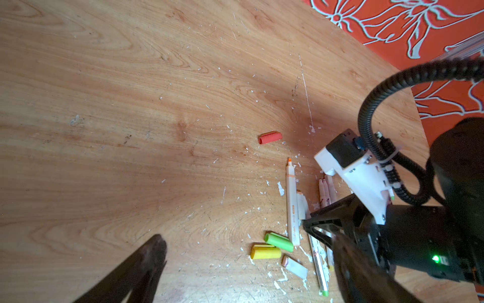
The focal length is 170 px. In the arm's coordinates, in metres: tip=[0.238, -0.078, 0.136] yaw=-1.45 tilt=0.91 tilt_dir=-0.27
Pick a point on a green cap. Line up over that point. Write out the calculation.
Green cap: pixel (273, 239)
Going straight down, the gripper lands at: (197, 228)
Offset right in the image ≈ 0.099 m
Offset up in the image ≈ -0.016 m
Image right, in the arm's axes = (cos(yaw), sin(yaw)) = (cos(-1.45), sin(-1.45)) = (0.121, -0.993)
Image up, in the arm's axes = (-sin(yaw), cos(yaw)) = (0.993, 0.121)
Move = offset right * image right + offset up * image up = 0.099 * (0.121, -0.993) + (-0.016) * (0.993, 0.121) = (-0.004, -0.100) m
New position = tip + move = (0.238, -0.078) + (-0.004, -0.100) = (0.234, -0.178) m
Distance to move = sqrt((-0.004)^2 + (-0.100)^2) = 0.100 m
Lined up before moving (within 0.02 m)? 0.100 >= 0.02, so no
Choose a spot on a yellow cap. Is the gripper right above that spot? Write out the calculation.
Yellow cap: pixel (263, 250)
Going straight down, the gripper lands at: (197, 228)
Offset right in the image ≈ 0.083 m
Offset up in the image ≈ -0.027 m
Image right, in the arm's axes = (cos(yaw), sin(yaw)) = (cos(-1.45), sin(-1.45)) = (0.121, -0.993)
Image up, in the arm's axes = (-sin(yaw), cos(yaw)) = (0.993, 0.121)
Move = offset right * image right + offset up * image up = 0.083 * (0.121, -0.993) + (-0.027) * (0.993, 0.121) = (-0.017, -0.086) m
New position = tip + move = (0.238, -0.078) + (-0.017, -0.086) = (0.221, -0.164) m
Distance to move = sqrt((-0.017)^2 + (-0.086)^2) = 0.088 m
Lined up (within 0.02 m)? 0.088 >= 0.02, so no
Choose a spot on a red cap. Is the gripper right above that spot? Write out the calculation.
Red cap: pixel (269, 137)
Going straight down, the gripper lands at: (197, 228)
Offset right in the image ≈ 0.101 m
Offset up in the image ≈ 0.122 m
Image right, in the arm's axes = (cos(yaw), sin(yaw)) = (cos(-1.45), sin(-1.45)) = (0.121, -0.993)
Image up, in the arm's axes = (-sin(yaw), cos(yaw)) = (0.993, 0.121)
Move = offset right * image right + offset up * image up = 0.101 * (0.121, -0.993) + 0.122 * (0.993, 0.121) = (0.133, -0.086) m
New position = tip + move = (0.238, -0.078) + (0.133, -0.086) = (0.371, -0.164) m
Distance to move = sqrt(0.133^2 + (-0.086)^2) = 0.158 m
Lined up (within 0.02 m)? 0.158 >= 0.02, so no
